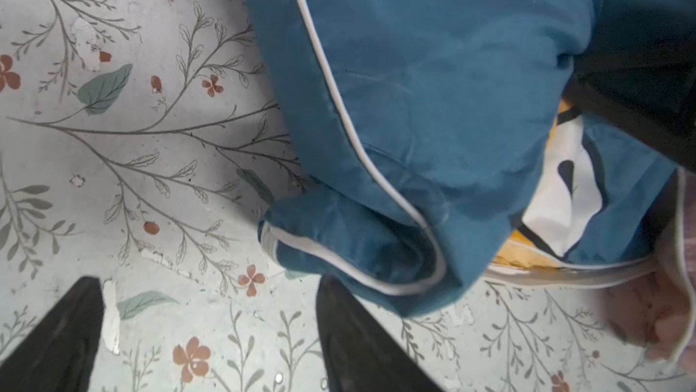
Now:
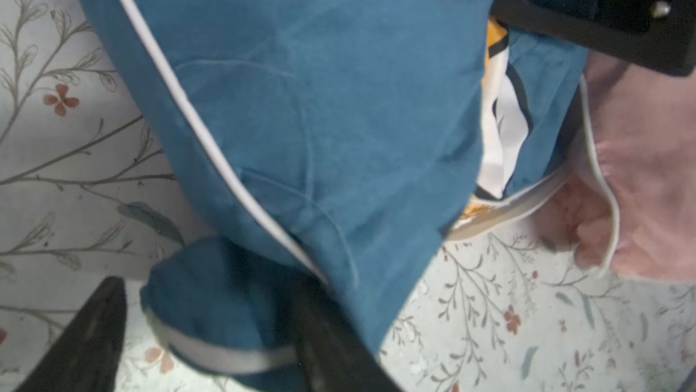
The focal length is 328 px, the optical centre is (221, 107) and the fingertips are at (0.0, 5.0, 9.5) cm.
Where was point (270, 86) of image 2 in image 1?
[395, 97]
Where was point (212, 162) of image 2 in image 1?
[348, 136]
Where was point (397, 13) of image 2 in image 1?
[487, 68]
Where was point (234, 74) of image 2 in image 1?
[373, 86]
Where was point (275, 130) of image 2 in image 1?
[392, 125]
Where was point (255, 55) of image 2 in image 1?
[388, 77]
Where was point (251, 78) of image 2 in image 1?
[384, 90]
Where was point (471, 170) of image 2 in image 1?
[529, 188]
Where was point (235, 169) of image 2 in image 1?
[362, 143]
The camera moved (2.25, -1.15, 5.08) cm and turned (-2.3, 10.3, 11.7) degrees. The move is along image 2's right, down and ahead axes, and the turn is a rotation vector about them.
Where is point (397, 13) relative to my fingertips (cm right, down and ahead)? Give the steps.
In image 1: (487, 68)
Lens distortion: small, but non-square pixels can throw off triangulation
Depth: about 9.2 cm
Right of the camera: about 5.0 cm
Down from the camera: about -2.5 cm
Offset = (right, down, depth) - fingertips = (5.0, -2.5, 9.2) - (0.0, 5.0, 9.5) = (5.0, -7.5, -0.3) cm
Between the fingers? no
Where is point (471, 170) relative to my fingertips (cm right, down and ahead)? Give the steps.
In image 1: (529, 188)
Lens distortion: small, but non-square pixels can throw off triangulation
Depth: about 10.2 cm
Right of the camera = (x - centre x) * depth / focal length = (471 - 221) * 10.2 / 328 = 7.8 cm
Down from the camera = (y - centre y) * depth / focal length = (170 - 107) * 10.2 / 328 = 2.0 cm
Offset = (right, down, depth) - fingertips = (7.8, 2.0, 10.2) - (0.0, 5.0, 9.5) = (7.8, -3.0, 0.7) cm
Between the fingers? no
